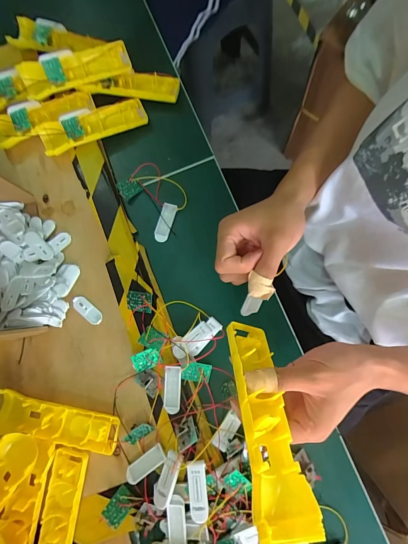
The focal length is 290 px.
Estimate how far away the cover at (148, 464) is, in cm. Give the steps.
Opposite edges: (126, 480), (163, 451)
Physical span ~ 5.7 cm
Span in pixels = sqrt((163 - 126)**2 + (480 - 451)**2) = 47 px
Depth = focal length * physical span / span in pixels = 290 * 5.7 / 47 = 35.2 cm
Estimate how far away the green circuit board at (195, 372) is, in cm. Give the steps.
Opposite edges: (181, 372), (211, 372)
Physical span ~ 3.8 cm
Span in pixels = 211 - 181 = 30 px
Depth = focal length * physical span / span in pixels = 290 * 3.8 / 30 = 36.7 cm
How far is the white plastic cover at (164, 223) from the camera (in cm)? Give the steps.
Opposite edges: (171, 204), (158, 242)
Physical span ~ 6.1 cm
Span in pixels = sqrt((171 - 158)**2 + (242 - 204)**2) = 40 px
Depth = focal length * physical span / span in pixels = 290 * 6.1 / 40 = 44.2 cm
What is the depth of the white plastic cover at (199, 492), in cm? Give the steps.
Opposite edges: (195, 461), (200, 524)
Physical span ~ 7.2 cm
Span in pixels = sqrt((200 - 195)**2 + (524 - 461)**2) = 63 px
Depth = focal length * physical span / span in pixels = 290 * 7.2 / 63 = 33.1 cm
